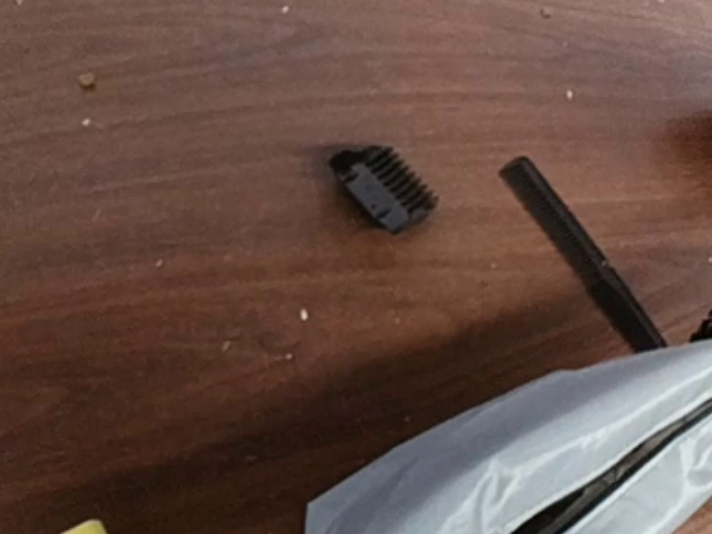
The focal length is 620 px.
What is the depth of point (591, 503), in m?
0.188
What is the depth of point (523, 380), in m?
0.311
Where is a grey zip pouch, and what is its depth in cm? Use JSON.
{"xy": [558, 468], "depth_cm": 18.3}
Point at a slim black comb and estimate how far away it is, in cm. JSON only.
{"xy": [580, 253], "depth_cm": 35.5}
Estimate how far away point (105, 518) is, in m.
0.217
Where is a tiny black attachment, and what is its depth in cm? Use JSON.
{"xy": [381, 186], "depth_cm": 31.2}
